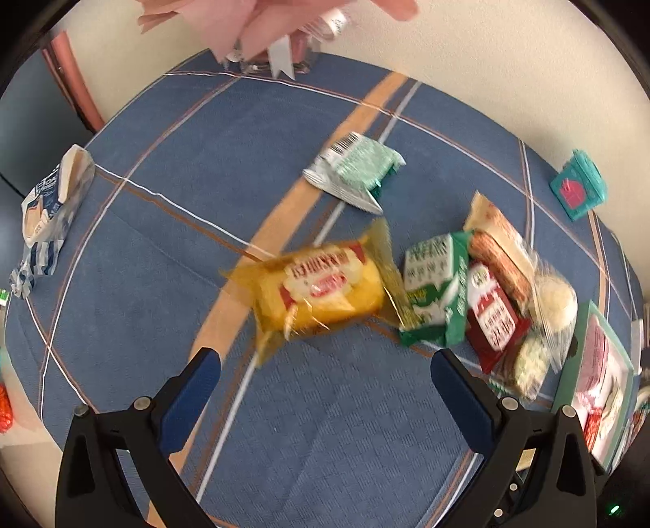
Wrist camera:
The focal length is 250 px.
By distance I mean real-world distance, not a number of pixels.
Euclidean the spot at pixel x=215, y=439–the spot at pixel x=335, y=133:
0.288 meters.
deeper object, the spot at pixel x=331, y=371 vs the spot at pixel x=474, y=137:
The spot at pixel x=474, y=137.
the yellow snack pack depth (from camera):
0.130 meters.
